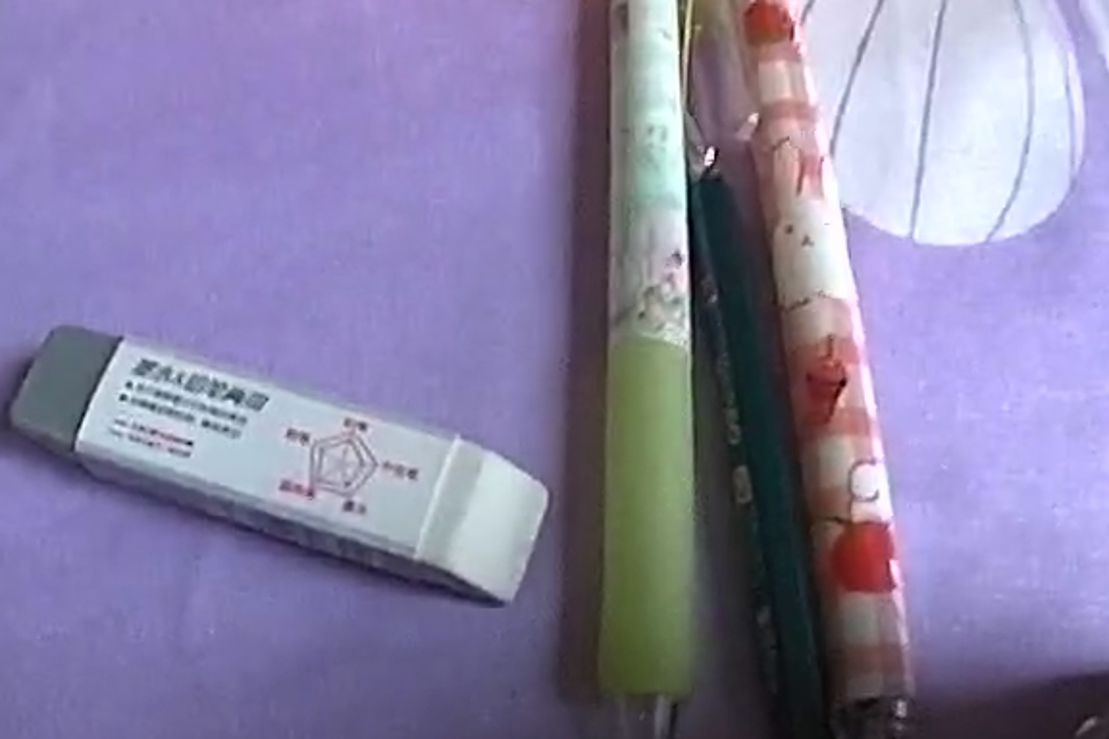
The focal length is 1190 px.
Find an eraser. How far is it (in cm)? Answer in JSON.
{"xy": [283, 470], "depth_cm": 13.2}
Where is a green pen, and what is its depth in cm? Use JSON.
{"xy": [644, 326], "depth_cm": 14.2}
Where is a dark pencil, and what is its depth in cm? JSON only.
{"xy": [765, 480], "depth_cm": 13.9}
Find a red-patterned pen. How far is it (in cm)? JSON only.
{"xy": [823, 326], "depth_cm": 14.1}
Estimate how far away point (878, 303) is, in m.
0.152
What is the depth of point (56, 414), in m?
0.134
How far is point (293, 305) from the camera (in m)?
0.149
